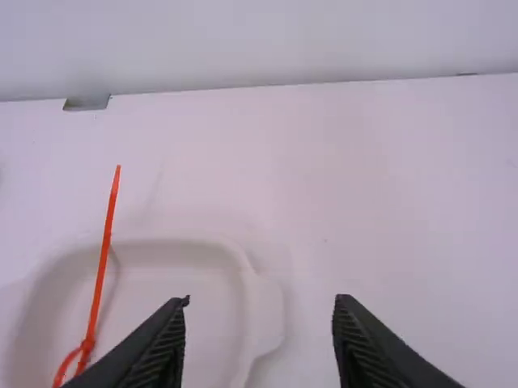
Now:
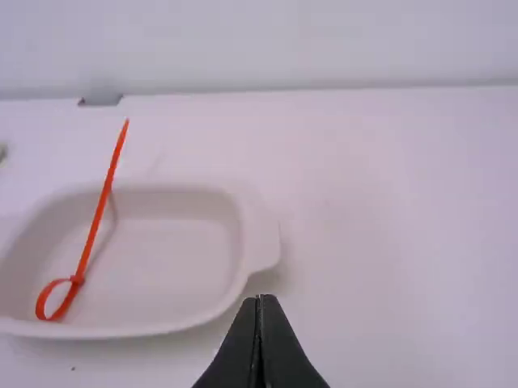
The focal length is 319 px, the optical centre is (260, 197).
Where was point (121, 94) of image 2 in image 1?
[111, 93]
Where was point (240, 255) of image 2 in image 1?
[244, 333]
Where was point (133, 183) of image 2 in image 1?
[132, 238]
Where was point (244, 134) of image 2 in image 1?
[244, 150]
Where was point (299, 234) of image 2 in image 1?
[302, 284]
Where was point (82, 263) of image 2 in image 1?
[92, 326]
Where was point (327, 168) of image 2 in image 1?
[332, 197]
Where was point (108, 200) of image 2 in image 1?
[108, 256]
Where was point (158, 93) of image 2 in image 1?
[150, 89]
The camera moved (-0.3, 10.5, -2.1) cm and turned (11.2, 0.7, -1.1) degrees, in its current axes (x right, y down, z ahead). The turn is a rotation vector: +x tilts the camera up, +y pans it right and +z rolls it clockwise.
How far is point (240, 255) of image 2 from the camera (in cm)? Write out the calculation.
Same point in image 1: (244, 333)
Lens distortion: small
With the camera's turn undone = (244, 333) rotated by (-11.2, -0.7, 1.1) degrees = (234, 414)
Shift in y = 414 - 255 = 159 px
Pixels from centre = 414 - 197 = 217 px
Depth = (focal length * move down - pixels from centre * move ahead) / shift = (319 * 10.5 - 217 * (-2.1)) / 159 = (3349.5 - (-455.7)) / 159 = 3805.2 / 159 = 23.9 cm
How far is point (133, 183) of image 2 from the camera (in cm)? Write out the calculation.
Same point in image 1: (132, 238)
Lens distortion: small
With the camera's turn undone = (132, 238) rotated by (-11.2, -0.7, 1.1) degrees = (120, 302)
Shift in y = 302 - 183 = 119 px
Pixels from centre = 302 - 197 = 105 px
Depth = (focal length * move down - pixels from centre * move ahead) / shift = (319 * 10.5 - 105 * (-2.1)) / 119 = (3349.5 - (-220.5)) / 119 = 3570 / 119 = 30.0 cm
